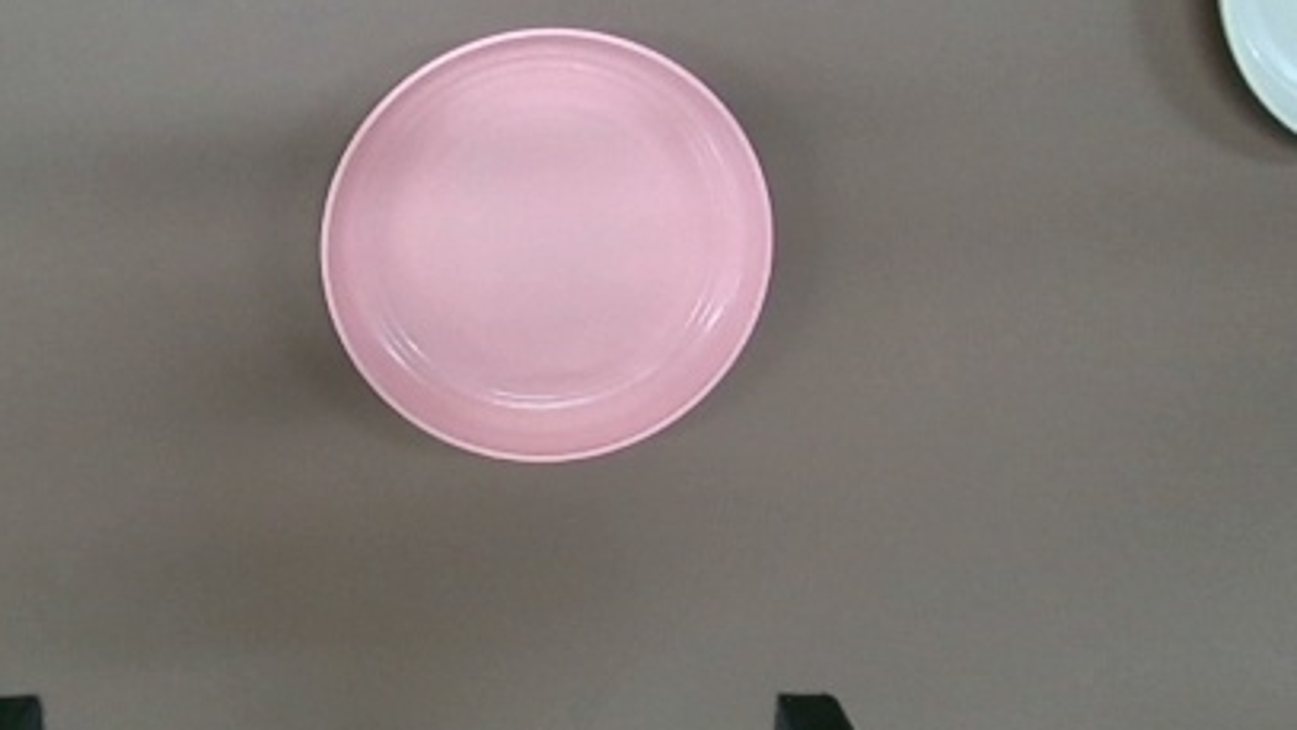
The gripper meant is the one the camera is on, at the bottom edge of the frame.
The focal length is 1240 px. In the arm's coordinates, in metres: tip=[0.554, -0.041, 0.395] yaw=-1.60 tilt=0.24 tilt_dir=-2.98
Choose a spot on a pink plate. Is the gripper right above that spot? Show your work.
Pink plate: pixel (549, 211)
Spot straight below the gripper: (423, 114)
Error right in the picture ≈ 0.055 m
Error up in the picture ≈ -0.047 m
Picture right, in the arm's axes = (cos(yaw), sin(yaw)) = (cos(-1.60), sin(-1.60)) = (-0.029, -1.000)
Picture up, in the arm's axes = (-sin(yaw), cos(yaw)) = (1.000, -0.029)
Move = error right × picture right + error up × picture up = 0.055 × (-0.029, -1.000) + (-0.047) × (1.000, -0.029) = (-0.049, -0.054) m
Target = tip + move = (0.554, -0.041) + (-0.049, -0.054) = (0.505, -0.095) m
Length of the move = √((-0.049)² + (-0.054)²) = 0.073 m
Lined up (within 0.02 m)? 0.073 ≥ 0.02, so no
